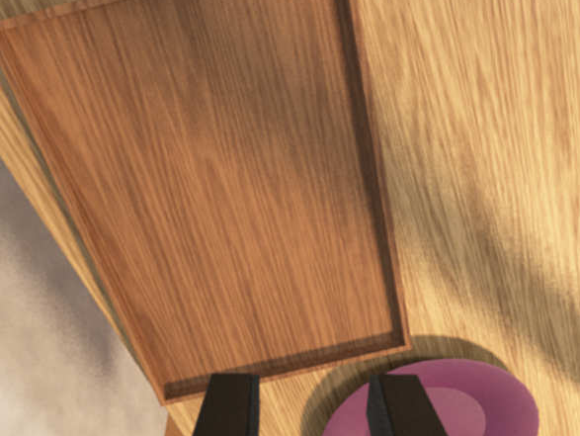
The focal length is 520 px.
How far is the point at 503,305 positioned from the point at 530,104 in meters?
0.147

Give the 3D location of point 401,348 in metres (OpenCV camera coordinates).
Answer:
(0.080, 0.093, 0.374)

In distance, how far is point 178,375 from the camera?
0.380 m

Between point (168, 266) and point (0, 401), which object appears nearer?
point (168, 266)

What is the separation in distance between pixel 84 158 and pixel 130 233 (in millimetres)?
54

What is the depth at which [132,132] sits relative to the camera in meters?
0.299

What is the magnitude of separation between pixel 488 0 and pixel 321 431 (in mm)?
332

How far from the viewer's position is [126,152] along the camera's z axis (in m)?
0.304

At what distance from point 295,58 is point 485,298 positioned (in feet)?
0.716

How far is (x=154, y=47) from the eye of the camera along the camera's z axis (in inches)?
10.99

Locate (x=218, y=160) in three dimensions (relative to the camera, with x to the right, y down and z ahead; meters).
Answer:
(-0.042, -0.034, 0.310)

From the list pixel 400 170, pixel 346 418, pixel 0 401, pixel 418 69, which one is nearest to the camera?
pixel 418 69

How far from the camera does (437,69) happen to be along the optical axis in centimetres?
30.0

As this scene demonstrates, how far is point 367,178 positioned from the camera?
0.323 metres

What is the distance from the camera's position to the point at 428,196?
1.101 ft

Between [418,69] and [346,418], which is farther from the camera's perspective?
[346,418]

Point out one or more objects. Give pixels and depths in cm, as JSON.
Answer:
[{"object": "tray", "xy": [219, 171], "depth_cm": 31.3}, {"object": "plate", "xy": [461, 404], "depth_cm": 41.5}]

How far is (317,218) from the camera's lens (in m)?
0.333
